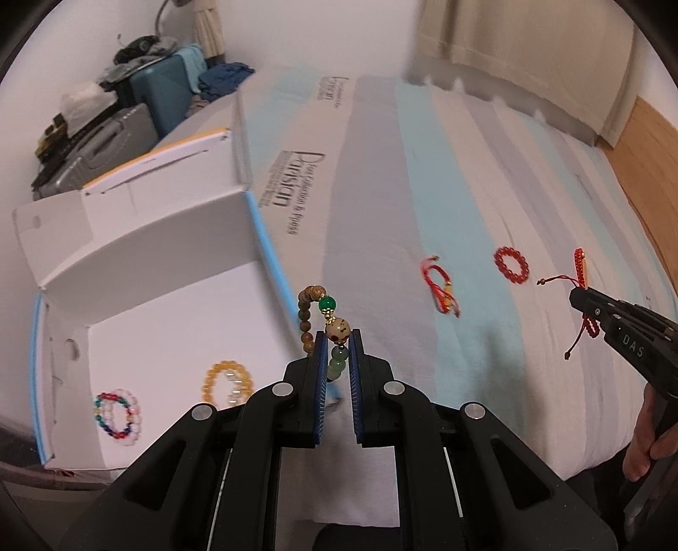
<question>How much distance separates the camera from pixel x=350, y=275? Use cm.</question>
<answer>34.7</answer>
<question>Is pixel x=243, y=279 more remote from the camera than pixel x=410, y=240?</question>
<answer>no</answer>
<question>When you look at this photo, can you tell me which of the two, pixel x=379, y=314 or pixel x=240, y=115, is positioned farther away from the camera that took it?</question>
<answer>pixel x=240, y=115</answer>
